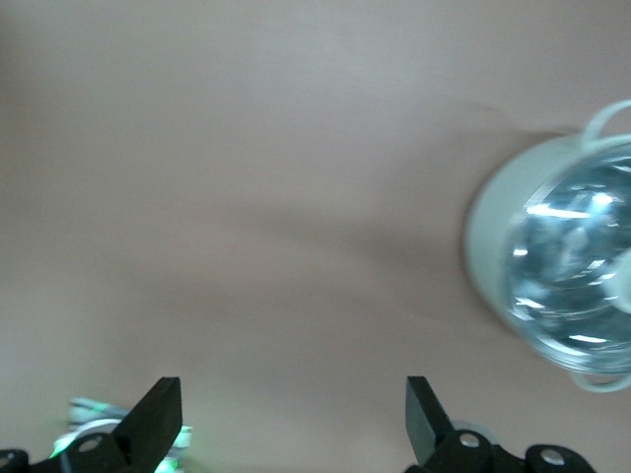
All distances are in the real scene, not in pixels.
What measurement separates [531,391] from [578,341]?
6.79 inches

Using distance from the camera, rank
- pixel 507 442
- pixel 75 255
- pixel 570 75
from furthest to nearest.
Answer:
pixel 507 442, pixel 75 255, pixel 570 75

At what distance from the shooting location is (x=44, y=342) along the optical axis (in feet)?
1.961

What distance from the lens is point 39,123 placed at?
49.8 centimetres

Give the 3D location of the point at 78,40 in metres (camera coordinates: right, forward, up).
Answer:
(-0.296, 0.466, 0.246)

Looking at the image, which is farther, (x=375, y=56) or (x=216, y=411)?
(x=216, y=411)

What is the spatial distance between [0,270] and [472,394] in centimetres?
73.3

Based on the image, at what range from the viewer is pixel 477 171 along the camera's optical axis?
48.1cm

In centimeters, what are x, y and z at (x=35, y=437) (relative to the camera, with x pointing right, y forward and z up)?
(-48.9, 65.7, -34.0)

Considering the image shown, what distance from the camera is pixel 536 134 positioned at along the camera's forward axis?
46.3cm

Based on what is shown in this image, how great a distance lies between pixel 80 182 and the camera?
0.518 m

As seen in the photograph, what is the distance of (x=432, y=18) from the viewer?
1.429ft

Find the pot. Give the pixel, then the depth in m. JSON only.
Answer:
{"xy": [561, 267], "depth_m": 0.462}

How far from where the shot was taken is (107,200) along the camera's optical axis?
523 millimetres

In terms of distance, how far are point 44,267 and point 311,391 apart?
43.9cm

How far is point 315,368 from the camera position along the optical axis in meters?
0.578

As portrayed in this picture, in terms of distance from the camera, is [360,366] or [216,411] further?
[216,411]

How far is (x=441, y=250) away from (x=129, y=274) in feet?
1.453
